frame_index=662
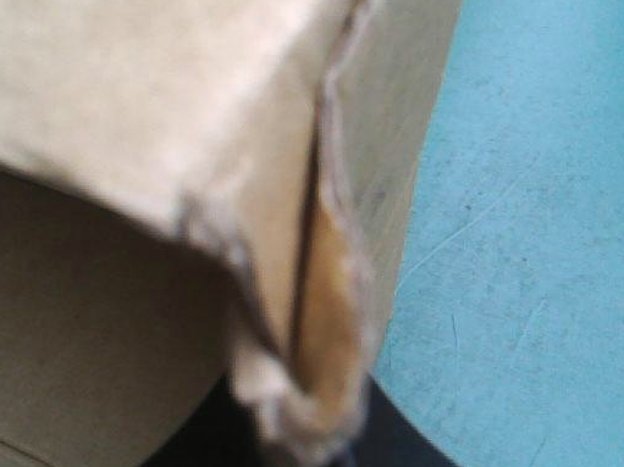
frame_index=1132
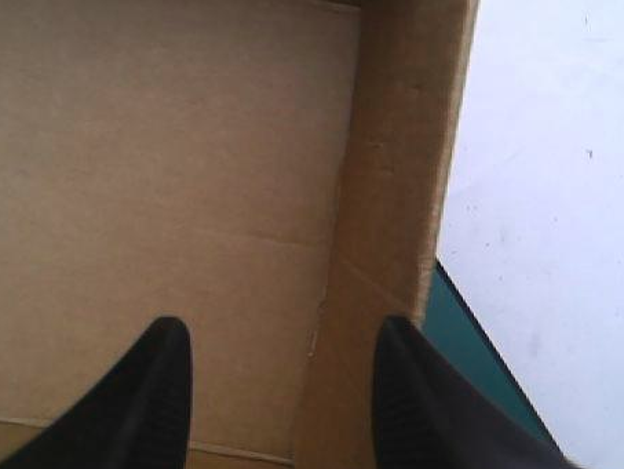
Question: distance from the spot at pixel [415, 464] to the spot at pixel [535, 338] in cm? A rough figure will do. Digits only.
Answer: 21

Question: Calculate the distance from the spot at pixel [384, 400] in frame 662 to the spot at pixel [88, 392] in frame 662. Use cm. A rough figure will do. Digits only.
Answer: 15

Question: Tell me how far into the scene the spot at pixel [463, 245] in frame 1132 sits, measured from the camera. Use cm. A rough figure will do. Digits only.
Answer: 29

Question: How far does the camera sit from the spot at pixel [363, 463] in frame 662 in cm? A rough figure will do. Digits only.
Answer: 7

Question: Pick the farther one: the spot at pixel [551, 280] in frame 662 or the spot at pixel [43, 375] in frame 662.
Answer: spot at pixel [551, 280] in frame 662

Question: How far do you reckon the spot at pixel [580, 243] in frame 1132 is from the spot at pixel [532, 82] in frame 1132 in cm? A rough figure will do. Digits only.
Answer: 7

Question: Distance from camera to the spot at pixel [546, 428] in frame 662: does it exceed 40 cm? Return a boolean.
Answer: false

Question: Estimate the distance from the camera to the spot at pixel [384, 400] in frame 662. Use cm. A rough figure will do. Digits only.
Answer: 9

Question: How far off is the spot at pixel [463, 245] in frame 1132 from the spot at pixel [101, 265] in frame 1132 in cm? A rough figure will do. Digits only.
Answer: 15

